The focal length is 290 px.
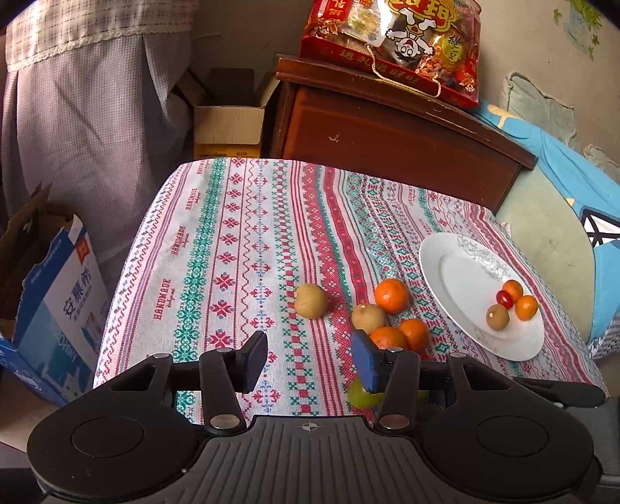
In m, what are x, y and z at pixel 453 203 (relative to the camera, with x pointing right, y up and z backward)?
(0.251, 0.114, -0.458)

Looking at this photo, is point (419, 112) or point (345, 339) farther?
point (419, 112)

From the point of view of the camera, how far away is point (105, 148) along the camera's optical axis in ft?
1.104

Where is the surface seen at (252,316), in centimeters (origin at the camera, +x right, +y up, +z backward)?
(-4.7, -3.8, -22.2)

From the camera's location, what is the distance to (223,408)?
0.216 feet

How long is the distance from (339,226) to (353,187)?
0.096 meters

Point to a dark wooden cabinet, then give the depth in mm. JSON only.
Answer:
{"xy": [388, 132], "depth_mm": 369}

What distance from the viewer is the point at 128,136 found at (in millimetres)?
341

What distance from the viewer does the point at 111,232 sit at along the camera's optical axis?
42.6 cm

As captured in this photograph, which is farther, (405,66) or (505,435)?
(405,66)

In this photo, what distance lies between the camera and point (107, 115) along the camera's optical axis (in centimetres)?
30.4

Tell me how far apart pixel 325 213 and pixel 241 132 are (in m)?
0.245

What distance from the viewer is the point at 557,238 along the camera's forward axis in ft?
1.214

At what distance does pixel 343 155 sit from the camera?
0.392 m

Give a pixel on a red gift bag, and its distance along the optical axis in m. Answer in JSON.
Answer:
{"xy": [391, 43], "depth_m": 0.418}

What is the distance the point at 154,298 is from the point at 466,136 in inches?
18.58

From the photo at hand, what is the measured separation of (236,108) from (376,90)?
0.808 ft

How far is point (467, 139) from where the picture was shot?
38.3 centimetres

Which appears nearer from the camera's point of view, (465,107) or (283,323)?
(283,323)

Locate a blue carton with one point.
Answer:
(57, 310)
